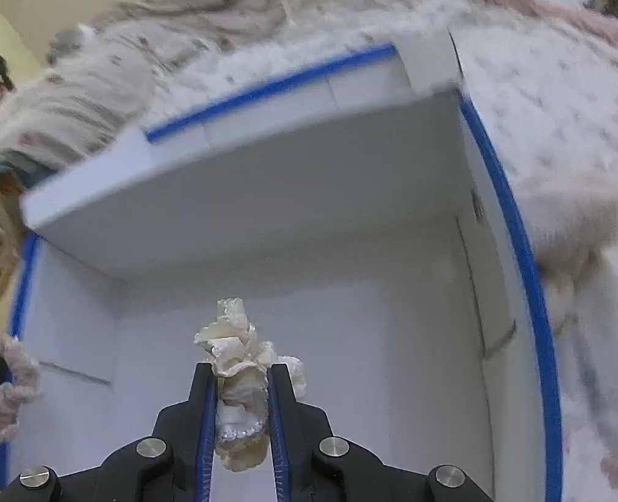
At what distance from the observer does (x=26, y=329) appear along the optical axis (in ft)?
0.754

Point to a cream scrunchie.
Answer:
(239, 377)

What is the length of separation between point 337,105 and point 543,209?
25.7cm

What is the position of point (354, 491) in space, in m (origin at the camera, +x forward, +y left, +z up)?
(0.061, -0.010, -0.045)

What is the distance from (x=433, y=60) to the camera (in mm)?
220

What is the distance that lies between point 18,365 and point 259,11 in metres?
1.348

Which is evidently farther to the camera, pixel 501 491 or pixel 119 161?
pixel 119 161

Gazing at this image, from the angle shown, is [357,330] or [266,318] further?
[266,318]

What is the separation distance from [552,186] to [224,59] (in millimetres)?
950

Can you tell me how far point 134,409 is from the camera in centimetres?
28.8

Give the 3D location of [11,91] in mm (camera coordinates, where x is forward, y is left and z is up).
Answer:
(2314, 2490, 1495)

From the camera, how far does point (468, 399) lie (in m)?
0.219

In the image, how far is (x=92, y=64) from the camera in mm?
710

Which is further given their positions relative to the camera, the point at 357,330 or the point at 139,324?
the point at 139,324

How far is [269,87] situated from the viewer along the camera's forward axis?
420 mm

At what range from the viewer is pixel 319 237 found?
297 millimetres

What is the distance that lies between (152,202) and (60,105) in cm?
50.5

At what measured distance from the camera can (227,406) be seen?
104 mm
